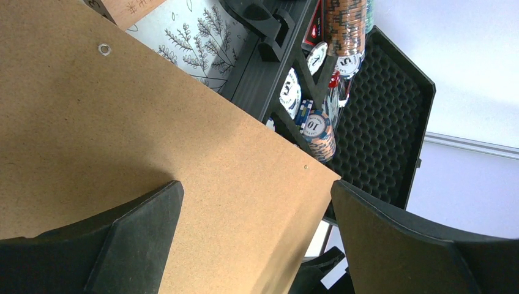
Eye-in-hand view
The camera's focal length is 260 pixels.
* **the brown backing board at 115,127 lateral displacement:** left: 0.065m
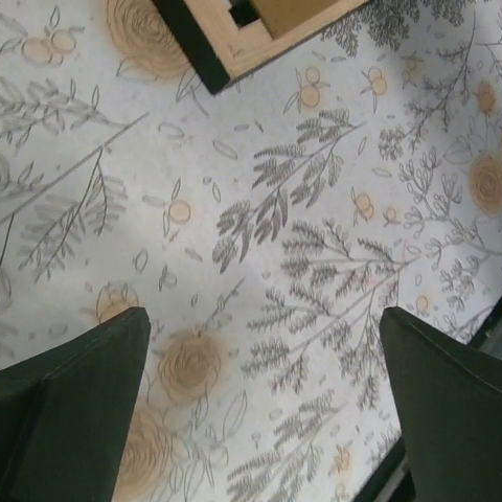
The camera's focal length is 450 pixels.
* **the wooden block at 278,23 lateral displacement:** right: 0.004m
